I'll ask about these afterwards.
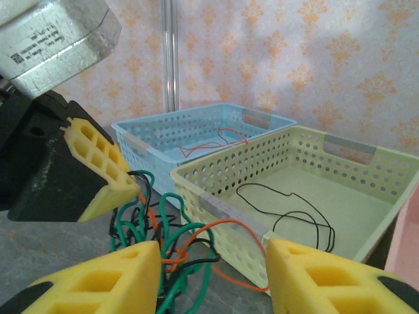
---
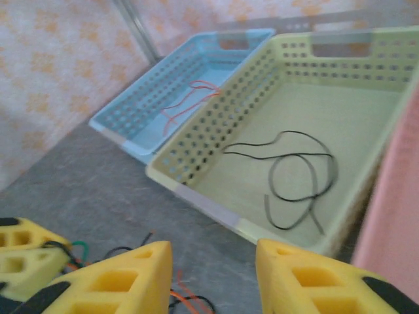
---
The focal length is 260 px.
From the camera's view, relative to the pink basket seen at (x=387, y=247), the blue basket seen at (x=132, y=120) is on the left.
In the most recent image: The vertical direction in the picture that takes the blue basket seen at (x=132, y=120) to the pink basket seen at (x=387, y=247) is down.
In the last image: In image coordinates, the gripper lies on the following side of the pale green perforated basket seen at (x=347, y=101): left.
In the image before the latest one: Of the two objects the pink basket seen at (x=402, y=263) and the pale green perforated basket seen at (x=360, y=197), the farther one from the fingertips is the pale green perforated basket.
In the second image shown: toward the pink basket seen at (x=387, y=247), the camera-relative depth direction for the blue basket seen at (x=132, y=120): closer
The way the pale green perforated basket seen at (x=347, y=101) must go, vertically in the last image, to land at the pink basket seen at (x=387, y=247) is down.
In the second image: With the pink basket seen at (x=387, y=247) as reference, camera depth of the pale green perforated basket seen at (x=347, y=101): farther.
